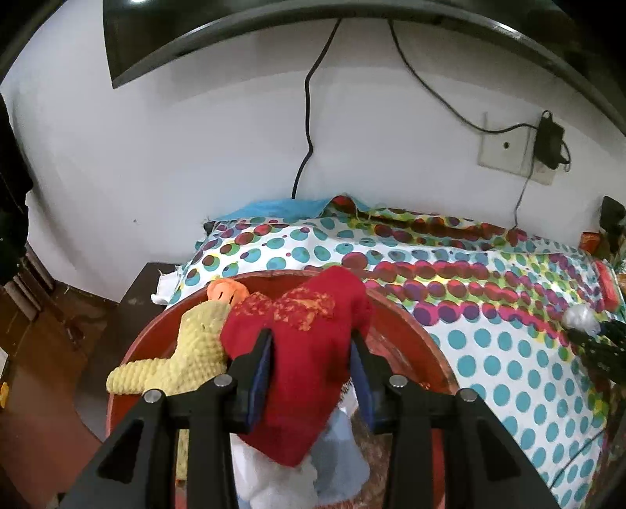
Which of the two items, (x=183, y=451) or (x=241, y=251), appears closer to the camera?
(x=183, y=451)

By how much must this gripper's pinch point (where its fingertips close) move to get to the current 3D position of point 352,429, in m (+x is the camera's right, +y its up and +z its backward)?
(0.038, -0.102, -0.041)

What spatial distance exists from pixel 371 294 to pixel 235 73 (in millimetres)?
345

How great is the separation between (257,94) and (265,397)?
355mm

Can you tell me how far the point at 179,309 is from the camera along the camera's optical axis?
9.35 inches

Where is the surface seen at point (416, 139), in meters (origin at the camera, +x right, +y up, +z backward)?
(0.150, 0.182, -0.275)

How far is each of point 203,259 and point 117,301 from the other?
43.05 inches

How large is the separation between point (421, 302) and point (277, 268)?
0.176 metres

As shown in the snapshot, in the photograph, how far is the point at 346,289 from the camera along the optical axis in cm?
12.6

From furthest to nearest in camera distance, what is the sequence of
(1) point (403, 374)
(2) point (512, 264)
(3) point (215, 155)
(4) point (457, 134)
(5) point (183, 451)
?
(3) point (215, 155) → (2) point (512, 264) → (4) point (457, 134) → (1) point (403, 374) → (5) point (183, 451)

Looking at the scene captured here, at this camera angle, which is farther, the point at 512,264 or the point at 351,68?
the point at 512,264

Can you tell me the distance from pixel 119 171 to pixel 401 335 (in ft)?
2.066

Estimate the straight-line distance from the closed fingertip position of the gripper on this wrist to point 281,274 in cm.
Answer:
13.6

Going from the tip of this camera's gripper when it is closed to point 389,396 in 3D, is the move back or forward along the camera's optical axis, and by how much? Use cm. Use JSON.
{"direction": "back", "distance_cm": 6.0}

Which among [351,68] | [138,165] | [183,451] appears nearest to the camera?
[183,451]

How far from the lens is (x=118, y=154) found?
362 millimetres

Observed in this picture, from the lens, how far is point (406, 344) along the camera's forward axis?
20.7 centimetres

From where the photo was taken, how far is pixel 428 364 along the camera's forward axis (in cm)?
17.9

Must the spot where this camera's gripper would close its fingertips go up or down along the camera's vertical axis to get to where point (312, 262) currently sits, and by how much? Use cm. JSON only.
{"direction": "up", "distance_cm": 4.5}

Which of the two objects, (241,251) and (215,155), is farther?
(215,155)

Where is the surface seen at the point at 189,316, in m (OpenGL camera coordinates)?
(-0.107, -0.042, -0.195)

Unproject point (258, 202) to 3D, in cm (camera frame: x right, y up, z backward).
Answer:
(-8.7, 11.7, -39.9)

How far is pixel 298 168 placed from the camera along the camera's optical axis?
0.348 m

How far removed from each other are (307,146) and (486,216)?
320 millimetres

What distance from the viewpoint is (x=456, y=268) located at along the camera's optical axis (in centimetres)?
28.3

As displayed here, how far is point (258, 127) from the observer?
30.8 cm

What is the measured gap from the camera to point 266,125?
11.94 inches
